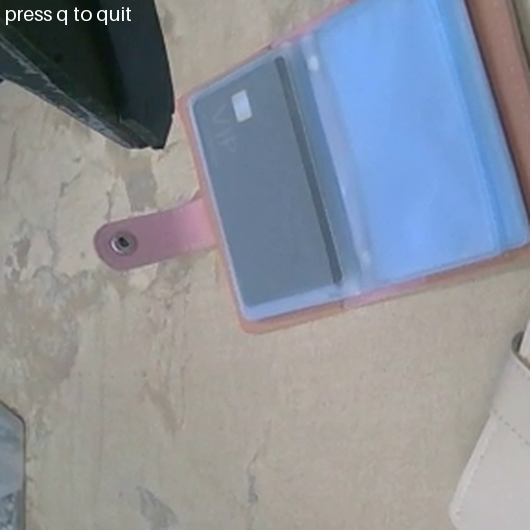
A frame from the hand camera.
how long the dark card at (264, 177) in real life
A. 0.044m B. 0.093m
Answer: B. 0.093m
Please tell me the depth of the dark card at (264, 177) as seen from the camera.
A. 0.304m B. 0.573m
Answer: A. 0.304m
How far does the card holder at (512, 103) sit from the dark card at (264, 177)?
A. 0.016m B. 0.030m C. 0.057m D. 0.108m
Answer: D. 0.108m
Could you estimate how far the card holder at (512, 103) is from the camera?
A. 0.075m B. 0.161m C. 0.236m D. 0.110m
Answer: C. 0.236m
